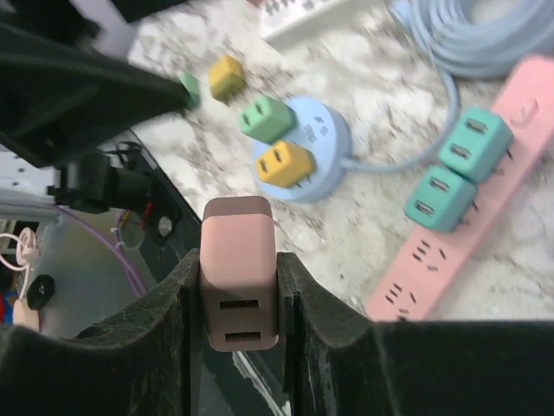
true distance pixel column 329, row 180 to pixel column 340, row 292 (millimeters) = 110
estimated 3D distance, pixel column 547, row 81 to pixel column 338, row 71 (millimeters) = 191
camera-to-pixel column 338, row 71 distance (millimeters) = 397
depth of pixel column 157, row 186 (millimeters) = 577
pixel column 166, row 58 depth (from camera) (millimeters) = 608
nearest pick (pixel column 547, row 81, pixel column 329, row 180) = pixel column 547, row 81
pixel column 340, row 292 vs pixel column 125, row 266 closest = pixel column 340, row 292
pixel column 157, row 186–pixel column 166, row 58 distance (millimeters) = 214
